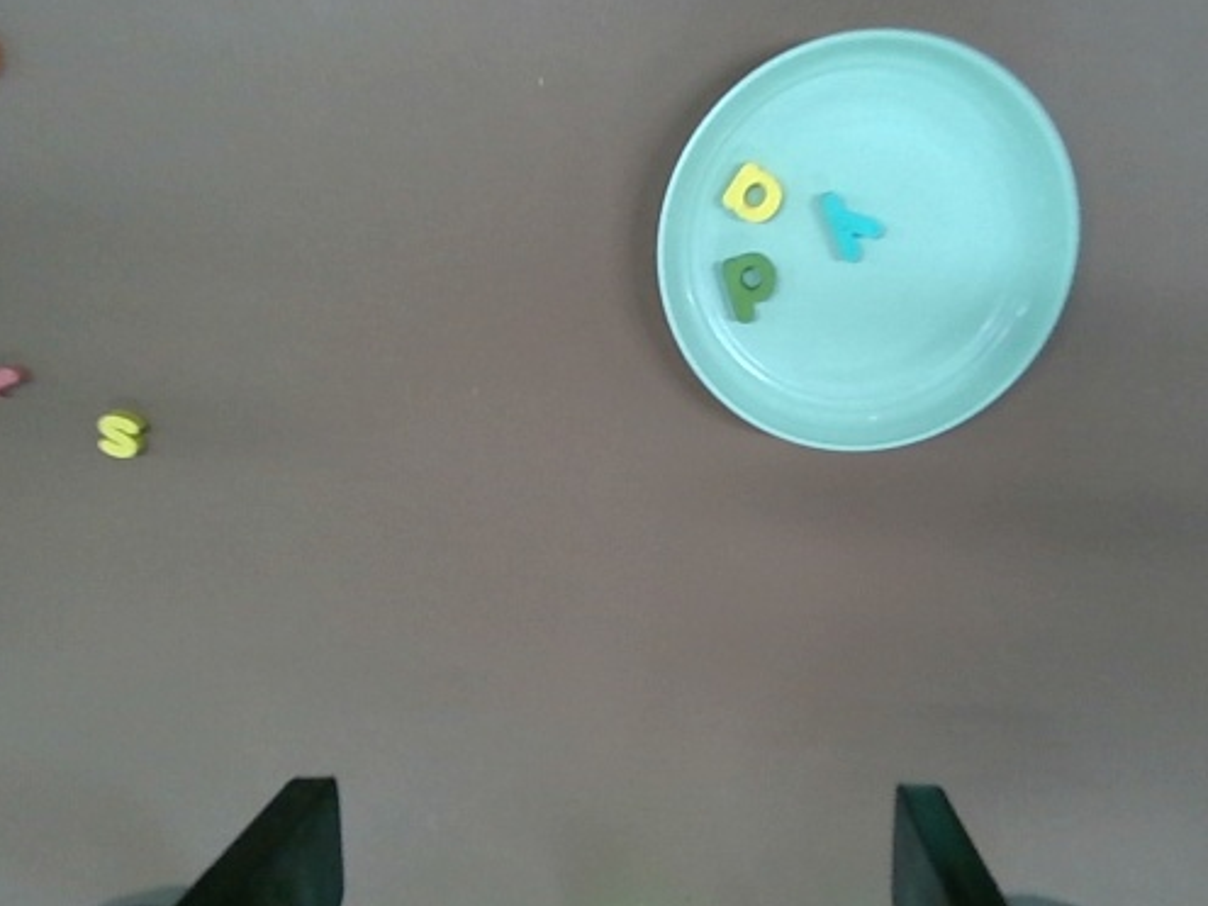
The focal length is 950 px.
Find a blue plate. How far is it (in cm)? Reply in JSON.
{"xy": [880, 330], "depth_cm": 48.1}
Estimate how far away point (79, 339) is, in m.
0.49
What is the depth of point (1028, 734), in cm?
58.5
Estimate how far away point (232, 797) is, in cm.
61.2
